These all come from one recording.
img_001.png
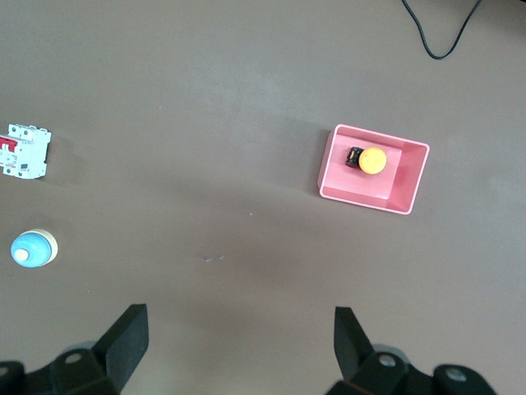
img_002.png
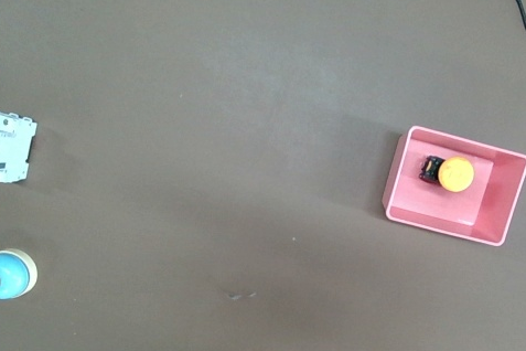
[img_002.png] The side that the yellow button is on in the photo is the right.
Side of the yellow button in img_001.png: right.
